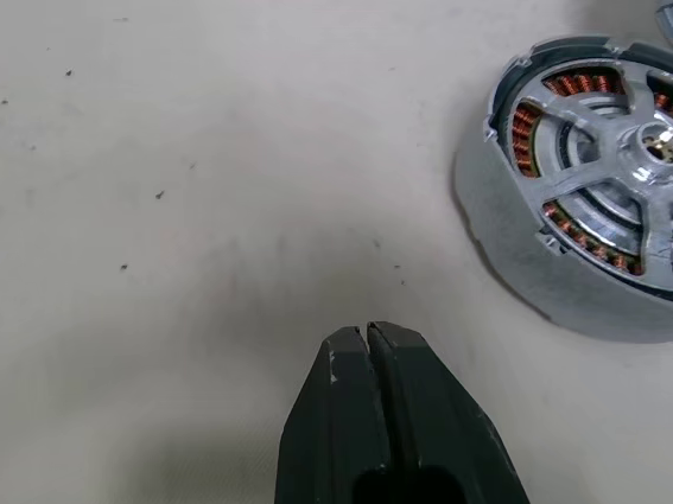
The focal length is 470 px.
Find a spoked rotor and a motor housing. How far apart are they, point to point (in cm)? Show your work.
Spoked rotor: at (633, 150), depth ≈ 12.2 cm
Motor housing: at (513, 261), depth ≈ 12.4 cm
Gap in the image plane ≈ 4.3 cm
Depth gap = 12.4 − 12.2 = 0.2 cm
Straight-line distance = √(gap in the image plane² + depth gap²) = √(4.3² + 0.2²) = 4.3 cm
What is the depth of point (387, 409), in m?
0.07
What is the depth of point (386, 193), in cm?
13.7
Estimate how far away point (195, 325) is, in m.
0.12
